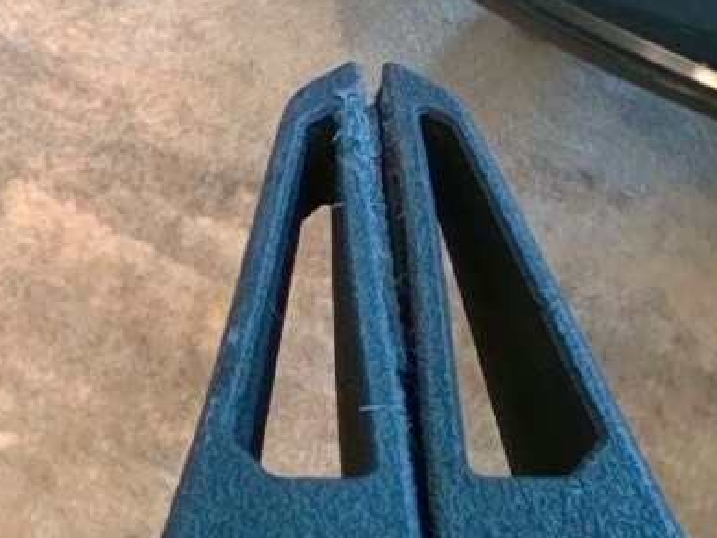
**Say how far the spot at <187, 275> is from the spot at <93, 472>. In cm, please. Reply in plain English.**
13.1 cm

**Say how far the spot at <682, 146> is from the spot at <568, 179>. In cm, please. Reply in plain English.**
7.3 cm

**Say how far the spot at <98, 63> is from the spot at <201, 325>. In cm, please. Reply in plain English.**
19.6 cm

